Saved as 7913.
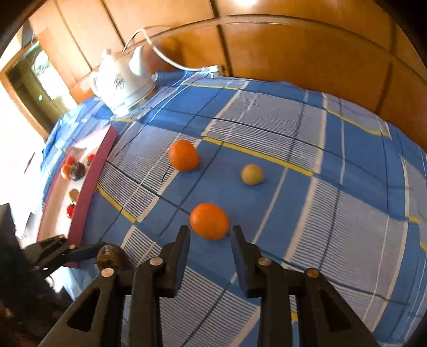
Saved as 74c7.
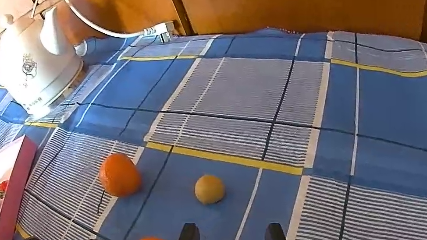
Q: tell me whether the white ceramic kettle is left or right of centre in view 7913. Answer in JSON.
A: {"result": "left"}
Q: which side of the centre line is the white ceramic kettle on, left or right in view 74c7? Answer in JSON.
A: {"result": "left"}
